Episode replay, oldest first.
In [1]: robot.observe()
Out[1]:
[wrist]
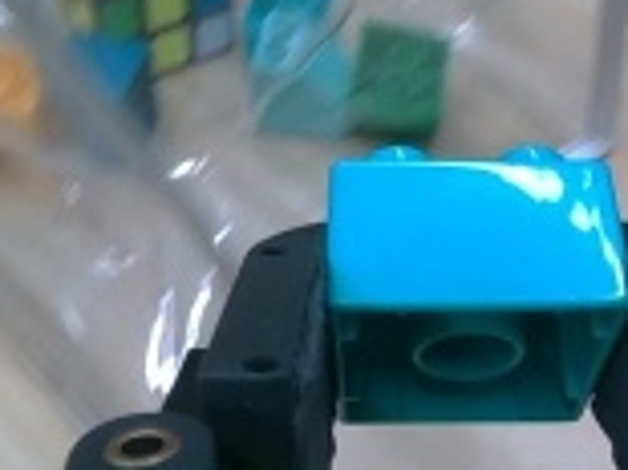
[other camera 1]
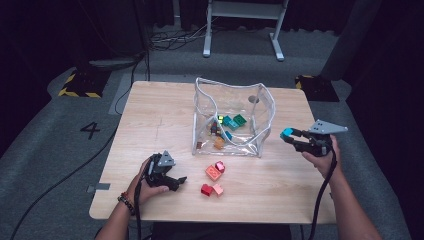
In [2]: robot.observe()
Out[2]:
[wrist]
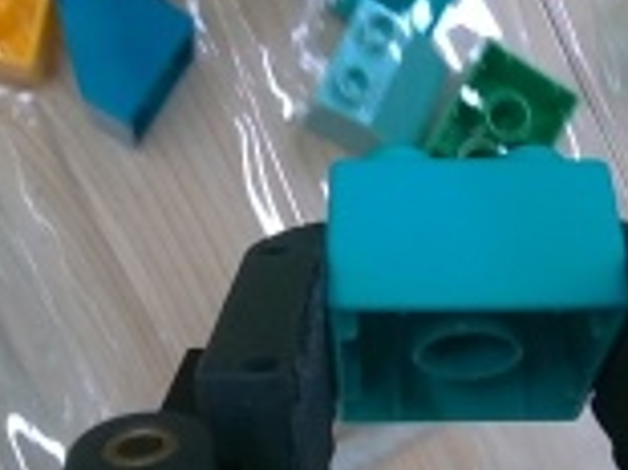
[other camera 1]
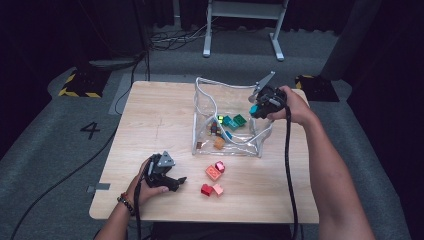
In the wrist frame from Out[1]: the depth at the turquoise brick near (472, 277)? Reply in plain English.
The camera is 3.2 in from the turquoise brick near (472, 277).

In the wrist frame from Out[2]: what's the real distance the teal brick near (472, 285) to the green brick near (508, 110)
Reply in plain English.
Straight line: 6.6 in.

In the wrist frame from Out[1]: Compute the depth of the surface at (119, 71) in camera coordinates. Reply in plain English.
Roughly 11.5 in from the viewpoint.

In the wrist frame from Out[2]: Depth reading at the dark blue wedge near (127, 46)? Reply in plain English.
About 8.6 in.

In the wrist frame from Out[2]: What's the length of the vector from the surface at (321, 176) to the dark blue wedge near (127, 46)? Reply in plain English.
Around 2.6 in.

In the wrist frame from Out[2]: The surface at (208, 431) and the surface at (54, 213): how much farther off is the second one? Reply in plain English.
by 6.9 in

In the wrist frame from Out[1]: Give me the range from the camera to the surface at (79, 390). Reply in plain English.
About 9.6 in from the camera.

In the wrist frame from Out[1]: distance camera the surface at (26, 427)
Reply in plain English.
That's 9.3 in.

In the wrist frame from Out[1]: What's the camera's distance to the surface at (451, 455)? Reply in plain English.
The surface at (451, 455) sits about 9.1 in away.

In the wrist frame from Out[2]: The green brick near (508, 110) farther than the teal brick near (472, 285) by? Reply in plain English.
by 6.3 in

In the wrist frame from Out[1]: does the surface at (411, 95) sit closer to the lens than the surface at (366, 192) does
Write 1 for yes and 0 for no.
0

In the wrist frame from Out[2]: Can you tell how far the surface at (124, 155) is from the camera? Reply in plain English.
9.7 in.

